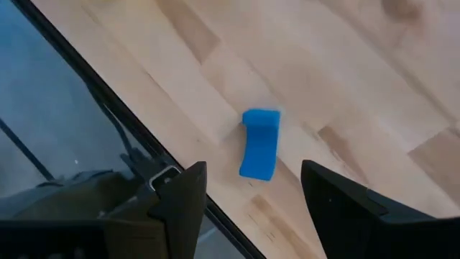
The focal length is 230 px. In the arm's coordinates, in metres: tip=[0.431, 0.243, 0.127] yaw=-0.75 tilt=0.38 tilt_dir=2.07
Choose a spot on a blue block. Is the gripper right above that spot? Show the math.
Blue block: pixel (261, 119)
Where the gripper would land: (293, 120)
Offset right in the picture ≈ -0.025 m
Offset up in the picture ≈ 0.002 m
Picture right, in the arm's axes = (cos(yaw), sin(yaw)) = (cos(-0.75), sin(-0.75)) = (0.732, -0.682)
Picture up, in the arm's axes = (-sin(yaw), cos(yaw)) = (0.682, 0.732)
Move = offset right × picture right + offset up × picture up = -0.025 × (0.732, -0.682) + 0.002 × (0.682, 0.732) = (-0.017, 0.019) m
Target = tip + move = (0.431, 0.243) + (-0.017, 0.019) = (0.414, 0.262) m
Distance to move = √((-0.017)² + 0.019²) = 0.025 m
Lined up (within 0.02 m)? 0.025 ≥ 0.02, so no
